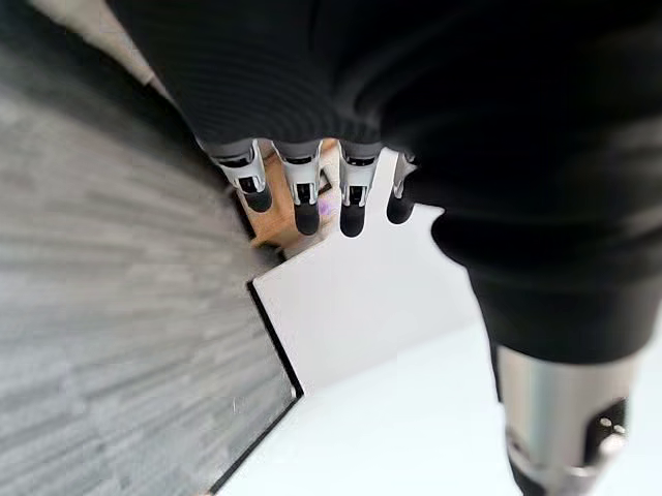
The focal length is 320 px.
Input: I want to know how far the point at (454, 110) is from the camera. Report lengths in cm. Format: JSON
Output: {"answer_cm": 6.1}
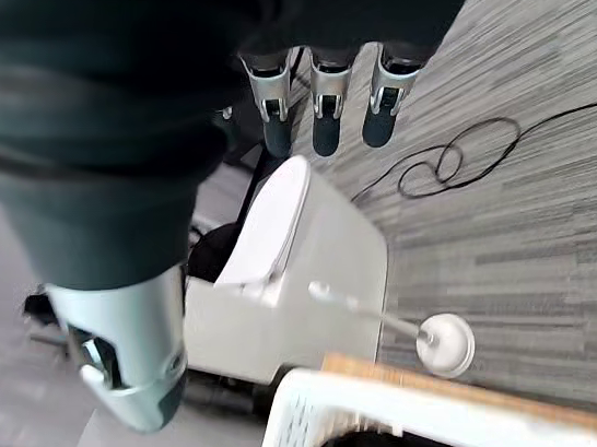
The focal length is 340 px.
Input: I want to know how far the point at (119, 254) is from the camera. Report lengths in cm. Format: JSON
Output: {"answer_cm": 7.6}
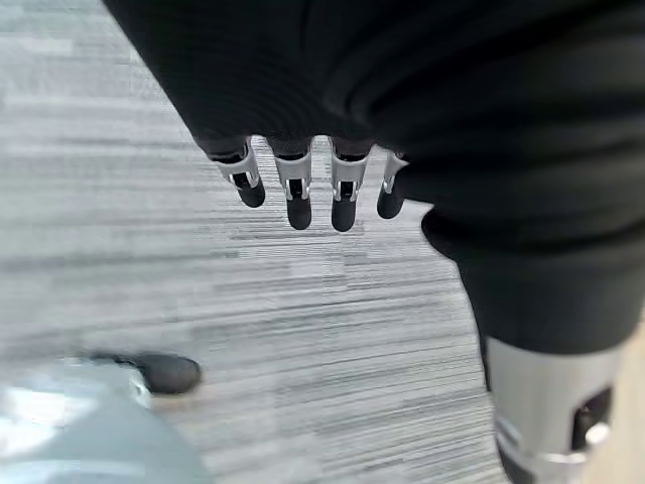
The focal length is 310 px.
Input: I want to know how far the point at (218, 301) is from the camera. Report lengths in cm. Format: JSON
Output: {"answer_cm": 50.0}
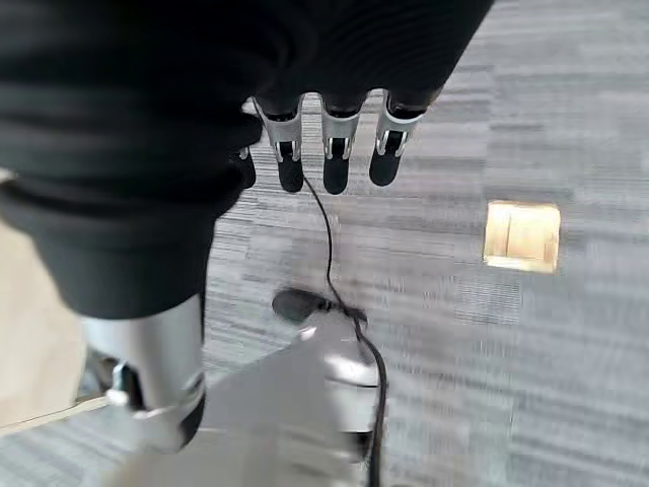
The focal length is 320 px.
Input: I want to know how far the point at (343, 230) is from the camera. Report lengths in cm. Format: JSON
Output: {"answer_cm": 62.0}
